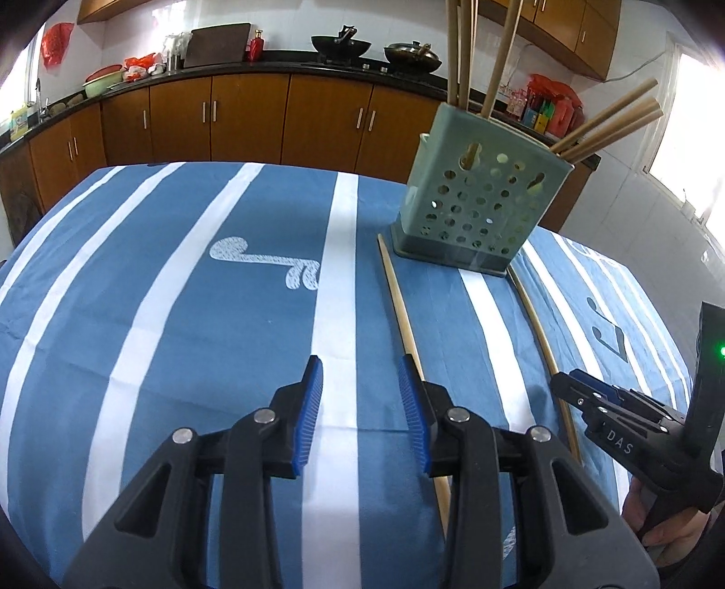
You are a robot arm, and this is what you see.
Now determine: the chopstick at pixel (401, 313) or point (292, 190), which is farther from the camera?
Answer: Point (292, 190) is further.
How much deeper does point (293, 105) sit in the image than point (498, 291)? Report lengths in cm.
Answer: Just about 77.7 centimetres.
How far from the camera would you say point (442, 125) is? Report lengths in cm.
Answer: I'd estimate 16.8 centimetres.
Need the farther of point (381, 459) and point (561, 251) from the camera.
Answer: Point (561, 251), it's more distant.
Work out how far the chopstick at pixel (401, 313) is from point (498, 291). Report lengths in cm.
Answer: About 12.1 centimetres.
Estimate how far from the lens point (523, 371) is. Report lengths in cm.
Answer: Somewhere near 19.1 centimetres.
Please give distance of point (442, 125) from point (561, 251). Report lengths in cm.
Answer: Roughly 35.6 centimetres in a straight line.
